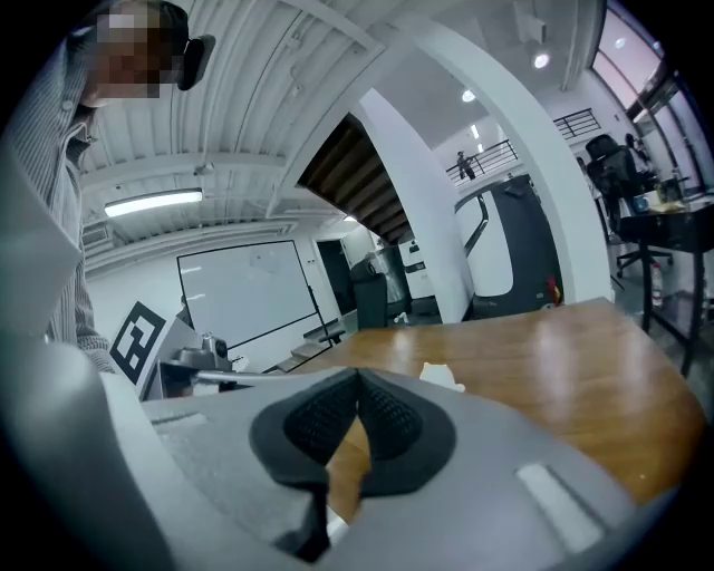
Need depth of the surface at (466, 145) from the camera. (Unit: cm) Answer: It's roughly 394.7 cm from the lens.
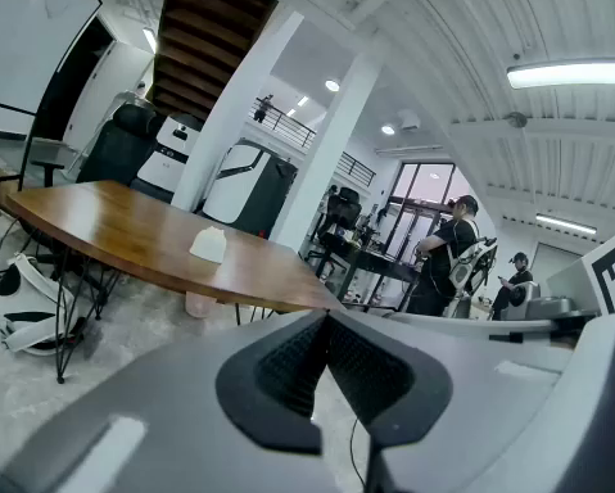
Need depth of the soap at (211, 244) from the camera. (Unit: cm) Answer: It's roughly 52.0 cm from the lens.
